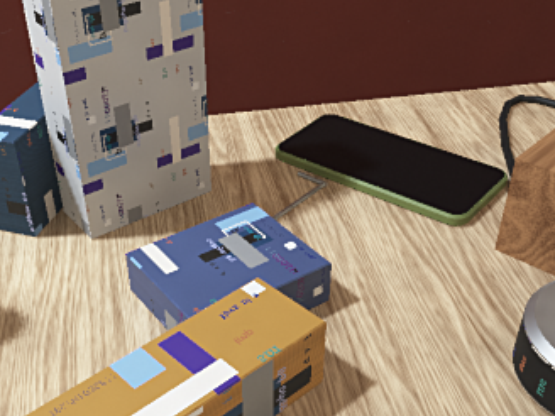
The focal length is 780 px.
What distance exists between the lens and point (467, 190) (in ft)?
1.689

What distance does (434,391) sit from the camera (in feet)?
1.244

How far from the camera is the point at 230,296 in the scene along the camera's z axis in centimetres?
37.4

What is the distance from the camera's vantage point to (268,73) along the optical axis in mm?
938

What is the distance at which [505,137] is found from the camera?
1.893ft

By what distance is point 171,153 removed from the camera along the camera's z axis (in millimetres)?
491

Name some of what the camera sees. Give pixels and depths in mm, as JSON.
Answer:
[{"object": "phone", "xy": [393, 168], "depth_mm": 537}]

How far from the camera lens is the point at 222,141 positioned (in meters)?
0.585
